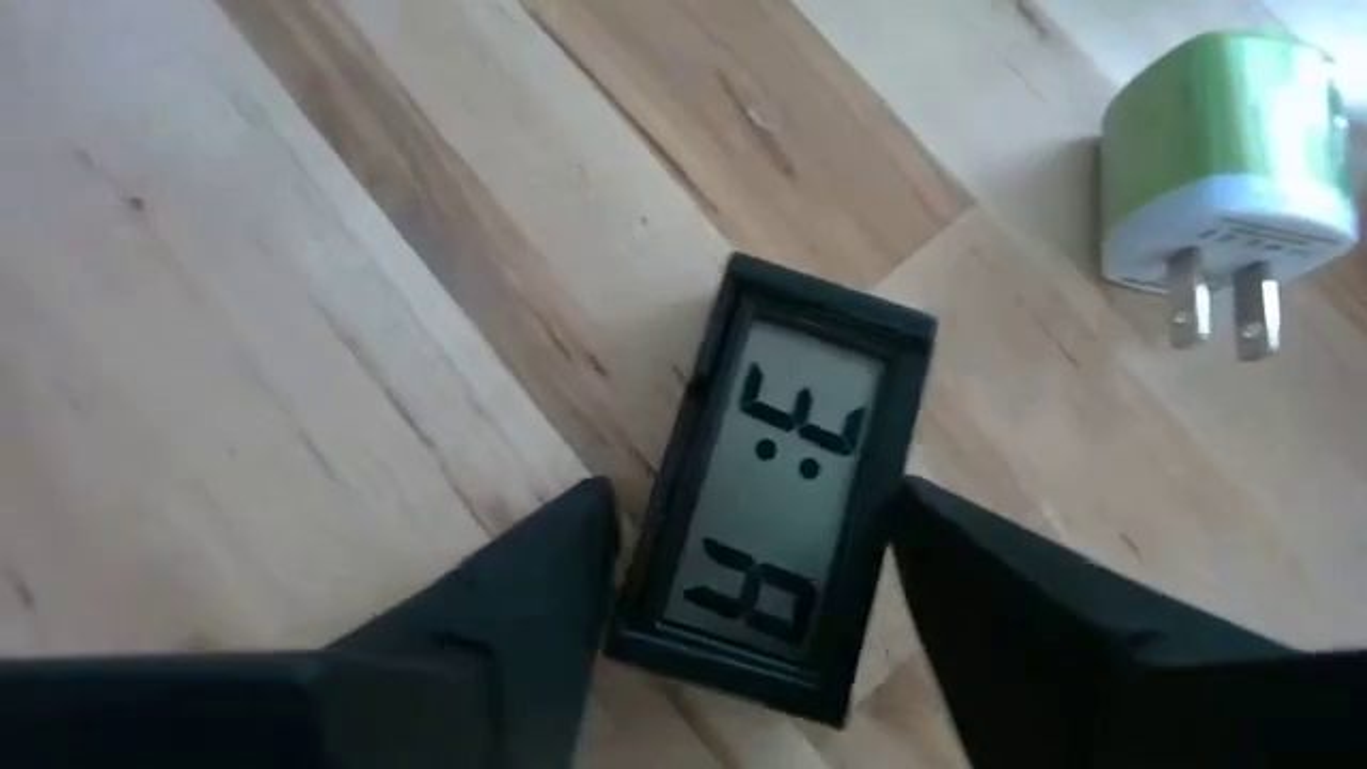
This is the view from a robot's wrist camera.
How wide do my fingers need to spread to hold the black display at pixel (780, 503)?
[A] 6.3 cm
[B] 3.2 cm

B

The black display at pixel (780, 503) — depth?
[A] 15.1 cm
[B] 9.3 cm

B

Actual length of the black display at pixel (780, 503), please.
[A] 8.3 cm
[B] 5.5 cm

B

